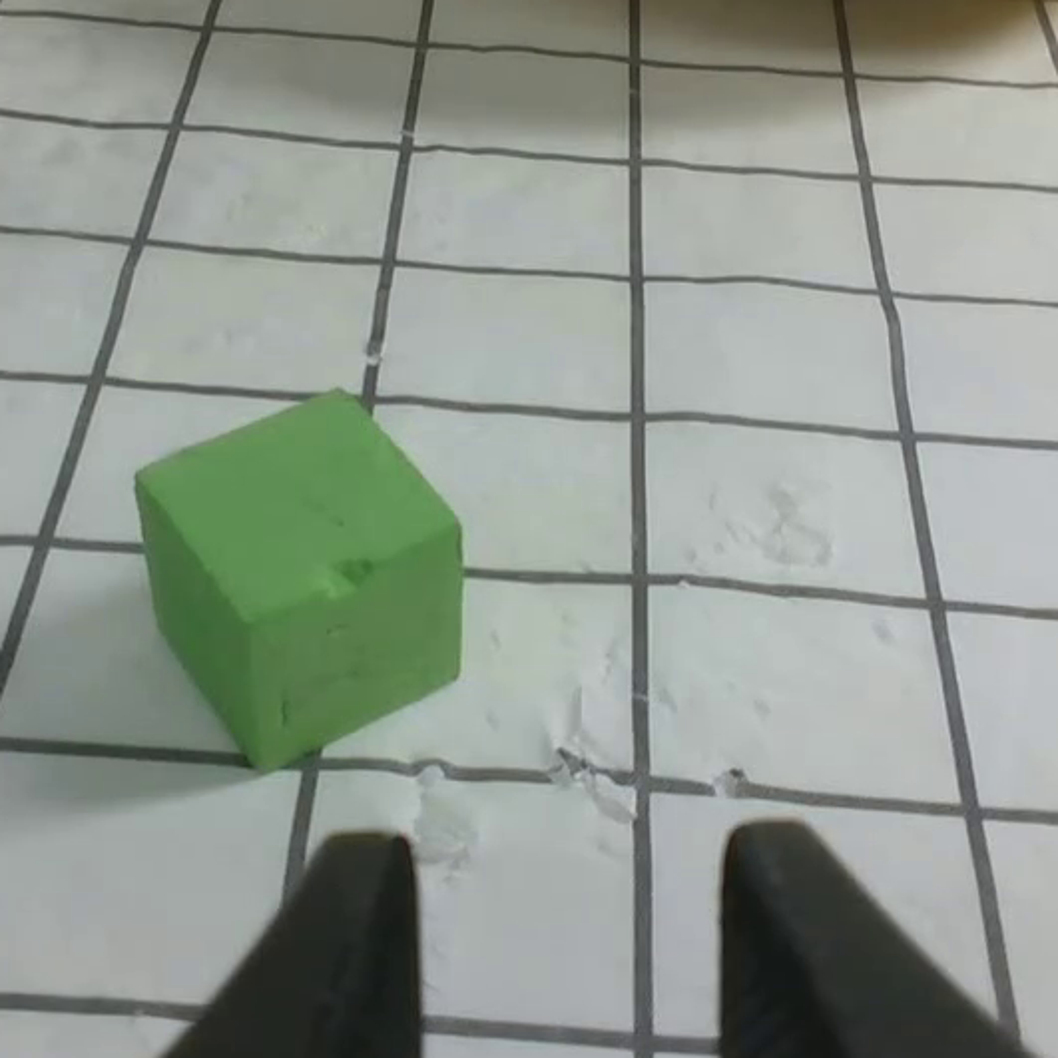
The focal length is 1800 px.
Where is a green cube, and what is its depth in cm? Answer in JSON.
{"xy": [299, 525], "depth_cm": 24.7}
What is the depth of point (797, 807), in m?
0.260
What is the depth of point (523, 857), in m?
0.251
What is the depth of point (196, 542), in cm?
24.4
